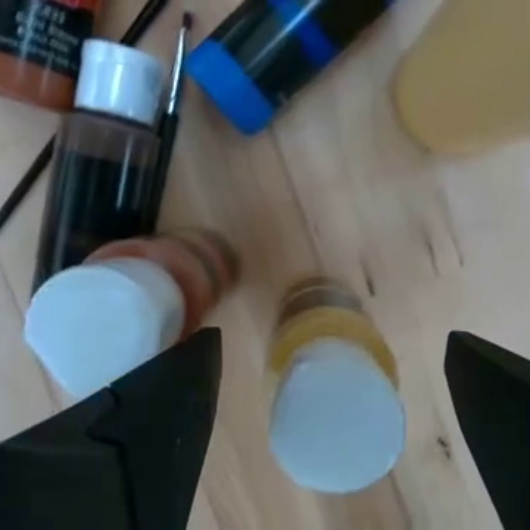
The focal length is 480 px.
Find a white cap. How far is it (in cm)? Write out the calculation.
Position in the image: (337, 414)
Edges: (275, 398), (403, 437)
Span in pixels = sqrt((403 - 275)^2 + (437 - 398)^2) = 134 px
Physical span ≈ 2.6 cm
Distance = focal length * physical span / span in pixels = 480 * 2.6 / 134 = 9.3 cm
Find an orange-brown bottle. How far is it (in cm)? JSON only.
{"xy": [33, 31], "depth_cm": 15.0}
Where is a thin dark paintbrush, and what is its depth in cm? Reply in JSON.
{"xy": [137, 27], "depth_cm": 17.6}
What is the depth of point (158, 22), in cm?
17.8
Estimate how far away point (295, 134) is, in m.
0.182
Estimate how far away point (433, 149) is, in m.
0.180
